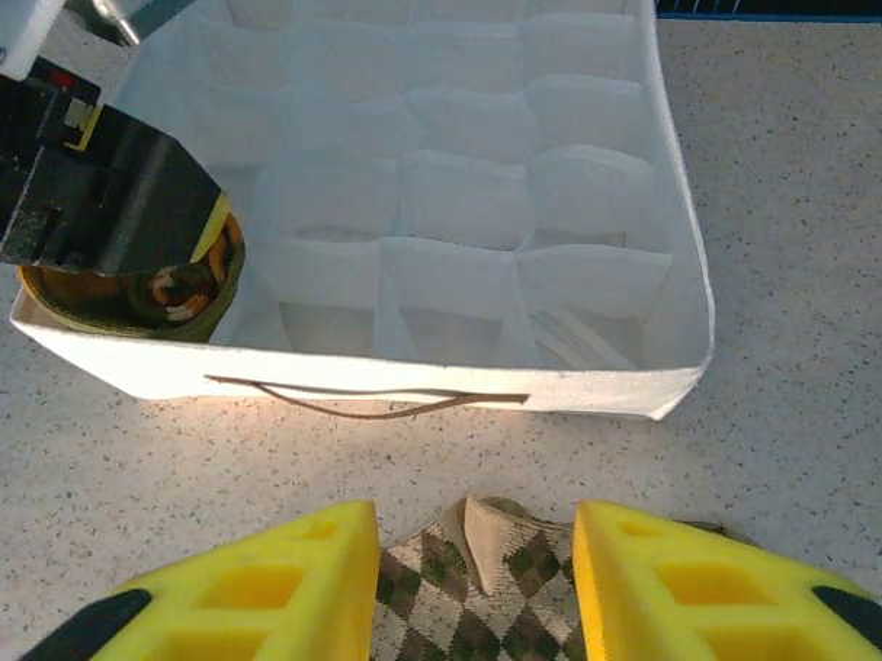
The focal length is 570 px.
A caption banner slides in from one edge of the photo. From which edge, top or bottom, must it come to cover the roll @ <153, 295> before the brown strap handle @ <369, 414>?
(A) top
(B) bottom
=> A
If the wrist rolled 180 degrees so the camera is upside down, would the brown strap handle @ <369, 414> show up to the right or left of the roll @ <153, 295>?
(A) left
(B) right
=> A
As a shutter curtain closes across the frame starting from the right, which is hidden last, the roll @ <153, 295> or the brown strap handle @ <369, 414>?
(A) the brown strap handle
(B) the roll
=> B
